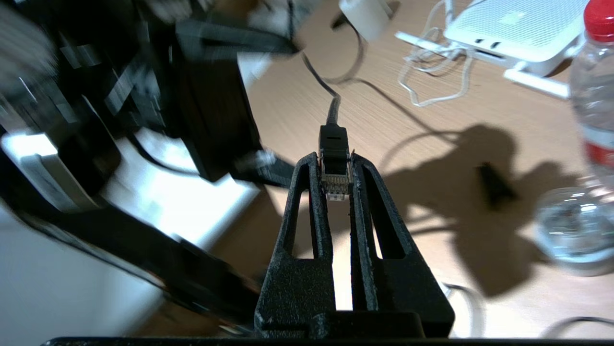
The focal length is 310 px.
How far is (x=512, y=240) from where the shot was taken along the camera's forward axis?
33.7cm

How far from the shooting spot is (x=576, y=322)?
273 mm

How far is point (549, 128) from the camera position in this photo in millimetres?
366

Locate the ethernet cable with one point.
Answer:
[335,144]

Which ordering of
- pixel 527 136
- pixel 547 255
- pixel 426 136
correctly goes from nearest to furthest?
pixel 547 255
pixel 527 136
pixel 426 136

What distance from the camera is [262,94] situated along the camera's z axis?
3.330 feet

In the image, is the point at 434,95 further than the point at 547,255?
Yes

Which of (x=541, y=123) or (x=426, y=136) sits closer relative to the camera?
(x=541, y=123)

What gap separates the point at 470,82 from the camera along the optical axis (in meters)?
0.47

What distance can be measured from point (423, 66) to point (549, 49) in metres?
0.20

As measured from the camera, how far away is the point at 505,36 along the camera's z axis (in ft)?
1.42

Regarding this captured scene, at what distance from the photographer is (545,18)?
1.316ft

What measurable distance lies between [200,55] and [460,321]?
0.36 metres

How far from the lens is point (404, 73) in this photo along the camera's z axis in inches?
23.11

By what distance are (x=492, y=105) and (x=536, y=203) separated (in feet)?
0.52

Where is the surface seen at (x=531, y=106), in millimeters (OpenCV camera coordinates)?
(288, -86, 393)

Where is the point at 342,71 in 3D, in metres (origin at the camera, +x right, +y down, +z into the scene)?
(0.084, -0.244, 0.741)

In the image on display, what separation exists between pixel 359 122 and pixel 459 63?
19.7 centimetres

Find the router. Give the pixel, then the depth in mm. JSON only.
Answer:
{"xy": [518, 29], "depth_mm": 424}
